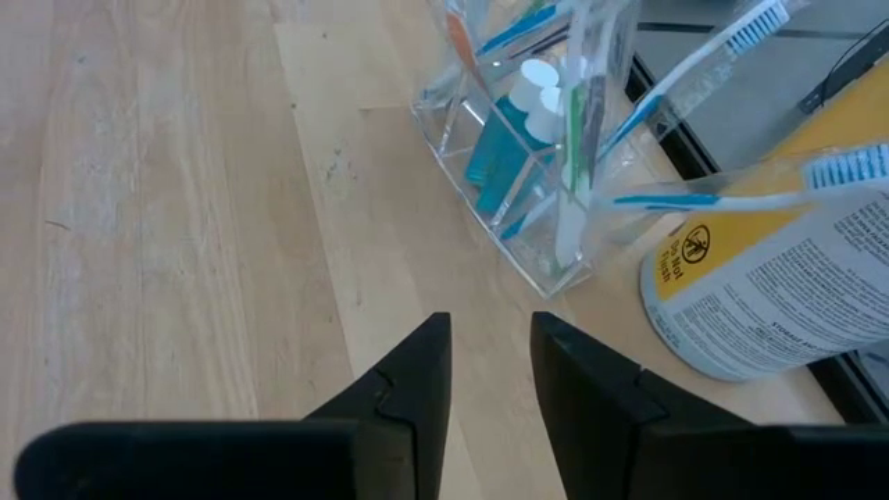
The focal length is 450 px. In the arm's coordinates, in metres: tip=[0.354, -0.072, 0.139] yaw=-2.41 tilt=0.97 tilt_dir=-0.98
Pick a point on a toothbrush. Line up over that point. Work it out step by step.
Toothbrush: pixel (838, 174)
Where the gripper would land: (411, 445)
Offset right in the picture ≈ 0.149 m
Offset up in the picture ≈ 0.081 m
Picture right, in the arm's axes = (cos(yaw), sin(yaw)) = (cos(-2.41), sin(-2.41)) = (-0.744, -0.668)
Picture up, in the arm's axes = (-sin(yaw), cos(yaw)) = (0.668, -0.744)
Move = offset right × picture right + offset up × picture up = 0.149 × (-0.744, -0.668) + 0.081 × (0.668, -0.744) = (-0.057, -0.160) m
Target = tip + move = (0.354, -0.072) + (-0.057, -0.160) = (0.297, -0.232) m
Distance to move = √((-0.057)² + (-0.160)²) = 0.170 m
Lined up to begin with (within 0.02 m)? 0.170 ≥ 0.02, so no
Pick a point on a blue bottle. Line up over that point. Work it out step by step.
Blue bottle: pixel (538, 75)
Where the gripper would land: (411, 445)
Offset right in the picture ≈ 0.046 m
Offset up in the picture ≈ 0.170 m
Picture right, in the arm's axes = (cos(yaw), sin(yaw)) = (cos(-2.41), sin(-2.41)) = (-0.744, -0.668)
Picture up, in the arm's axes = (-sin(yaw), cos(yaw)) = (0.668, -0.744)
Move = offset right × picture right + offset up × picture up = 0.046 × (-0.744, -0.668) + 0.170 × (0.668, -0.744) = (0.079, -0.157) m
Target = tip + move = (0.354, -0.072) + (0.079, -0.157) = (0.433, -0.229) m
Distance to move = √(0.079² + (-0.157)²) = 0.176 m
Lined up to begin with (within 0.02 m)? 0.176 ≥ 0.02, so no
